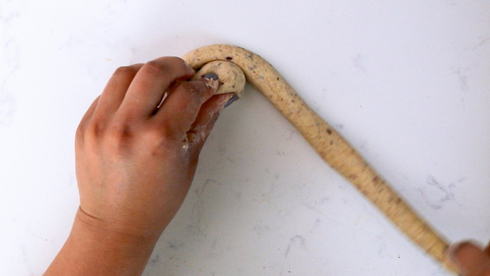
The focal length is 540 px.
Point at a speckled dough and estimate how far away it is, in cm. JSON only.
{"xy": [327, 143], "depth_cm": 37.4}
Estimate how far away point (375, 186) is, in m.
0.373
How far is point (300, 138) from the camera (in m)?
0.391
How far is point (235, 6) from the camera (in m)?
0.396
